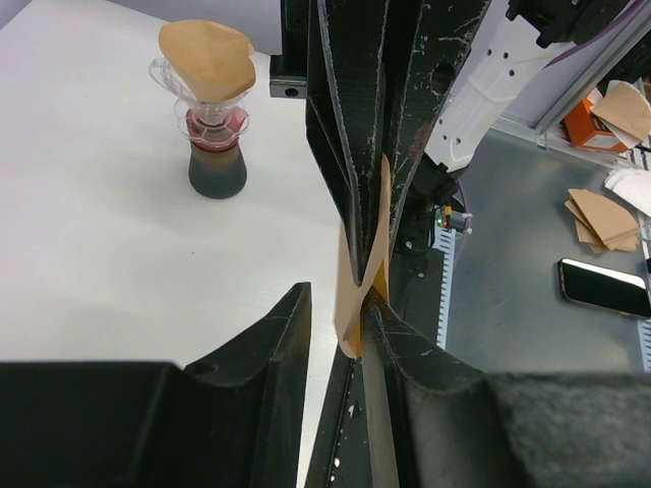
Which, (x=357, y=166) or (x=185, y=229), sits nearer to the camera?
(x=357, y=166)

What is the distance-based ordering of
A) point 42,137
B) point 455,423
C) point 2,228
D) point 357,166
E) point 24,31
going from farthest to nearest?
point 24,31
point 42,137
point 2,228
point 357,166
point 455,423

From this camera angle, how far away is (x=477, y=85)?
1.516 ft

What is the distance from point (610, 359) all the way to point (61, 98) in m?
0.99

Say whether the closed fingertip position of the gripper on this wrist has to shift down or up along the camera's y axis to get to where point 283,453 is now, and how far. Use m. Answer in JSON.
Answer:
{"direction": "down", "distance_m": 0.020}

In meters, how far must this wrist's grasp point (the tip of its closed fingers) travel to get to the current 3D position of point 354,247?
0.02

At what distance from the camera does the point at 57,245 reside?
0.54m

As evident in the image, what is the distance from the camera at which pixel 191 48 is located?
44.4 centimetres

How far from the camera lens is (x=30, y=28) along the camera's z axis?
70.2cm

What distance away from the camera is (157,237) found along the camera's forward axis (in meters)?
0.58

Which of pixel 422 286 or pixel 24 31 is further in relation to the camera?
pixel 24 31

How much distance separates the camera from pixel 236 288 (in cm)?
56.6

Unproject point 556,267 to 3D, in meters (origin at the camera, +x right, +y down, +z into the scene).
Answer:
(0.398, 0.041, 0.694)

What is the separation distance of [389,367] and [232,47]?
476 mm

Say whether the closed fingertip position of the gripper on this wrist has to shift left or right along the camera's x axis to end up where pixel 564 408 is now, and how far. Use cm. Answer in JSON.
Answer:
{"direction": "right", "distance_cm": 1.8}

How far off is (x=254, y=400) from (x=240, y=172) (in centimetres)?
60.3

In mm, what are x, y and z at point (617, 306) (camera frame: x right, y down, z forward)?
(491, 106, 671)

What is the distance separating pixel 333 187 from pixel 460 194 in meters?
0.60

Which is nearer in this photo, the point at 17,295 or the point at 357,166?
the point at 357,166

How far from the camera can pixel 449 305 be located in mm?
620

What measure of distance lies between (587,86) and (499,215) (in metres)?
0.31

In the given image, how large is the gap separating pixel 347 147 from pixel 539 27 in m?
0.38

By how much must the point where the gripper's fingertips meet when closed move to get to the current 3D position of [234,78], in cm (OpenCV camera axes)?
(-10.8, -20.4, 29.1)

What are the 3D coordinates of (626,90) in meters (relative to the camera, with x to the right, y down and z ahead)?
(0.625, -0.326, 0.832)

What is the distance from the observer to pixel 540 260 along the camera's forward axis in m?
0.69

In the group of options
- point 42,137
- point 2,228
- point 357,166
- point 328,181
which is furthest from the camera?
point 42,137

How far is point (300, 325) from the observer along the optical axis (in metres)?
0.10
